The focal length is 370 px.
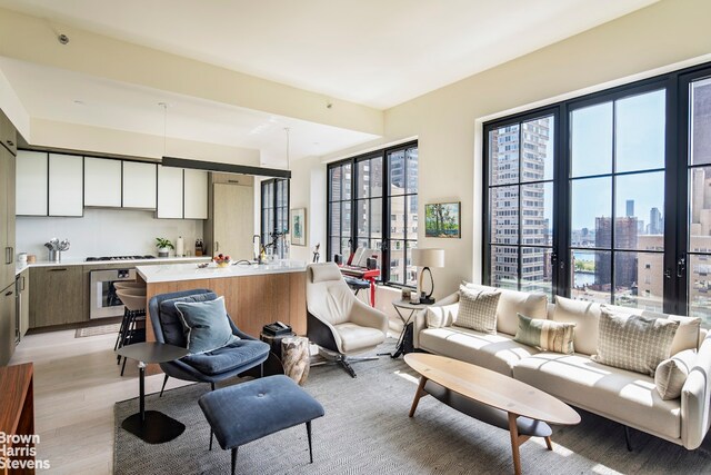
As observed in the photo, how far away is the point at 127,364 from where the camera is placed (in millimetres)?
3809

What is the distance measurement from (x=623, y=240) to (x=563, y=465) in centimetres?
200

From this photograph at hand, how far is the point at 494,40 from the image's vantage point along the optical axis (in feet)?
11.4

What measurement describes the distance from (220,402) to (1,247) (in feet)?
9.09

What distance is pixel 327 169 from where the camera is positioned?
705 centimetres

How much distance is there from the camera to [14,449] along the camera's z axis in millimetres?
1631

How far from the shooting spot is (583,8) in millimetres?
2973

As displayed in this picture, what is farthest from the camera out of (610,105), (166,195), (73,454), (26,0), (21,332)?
(166,195)

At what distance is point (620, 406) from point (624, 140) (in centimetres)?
223

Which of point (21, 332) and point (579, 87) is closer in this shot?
point (579, 87)

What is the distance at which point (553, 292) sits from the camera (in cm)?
371

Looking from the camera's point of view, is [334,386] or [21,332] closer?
[334,386]

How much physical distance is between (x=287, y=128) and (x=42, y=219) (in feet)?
12.7

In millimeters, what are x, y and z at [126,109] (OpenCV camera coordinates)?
(-2726, -1518, 4379)

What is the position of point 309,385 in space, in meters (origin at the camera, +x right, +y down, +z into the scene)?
(-0.42, 1.35, 3.36)

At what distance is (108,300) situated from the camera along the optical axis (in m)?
5.33

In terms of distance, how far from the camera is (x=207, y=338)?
302 centimetres

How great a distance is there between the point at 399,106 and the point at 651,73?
9.64 feet

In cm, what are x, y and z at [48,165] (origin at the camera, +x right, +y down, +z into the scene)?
(-430, -101, 516)

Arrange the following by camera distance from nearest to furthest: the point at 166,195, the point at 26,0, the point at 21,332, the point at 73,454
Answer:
the point at 73,454 < the point at 26,0 < the point at 21,332 < the point at 166,195

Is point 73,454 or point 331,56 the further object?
point 331,56

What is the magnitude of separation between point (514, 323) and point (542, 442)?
48.4 inches

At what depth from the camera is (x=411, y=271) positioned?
17.5ft
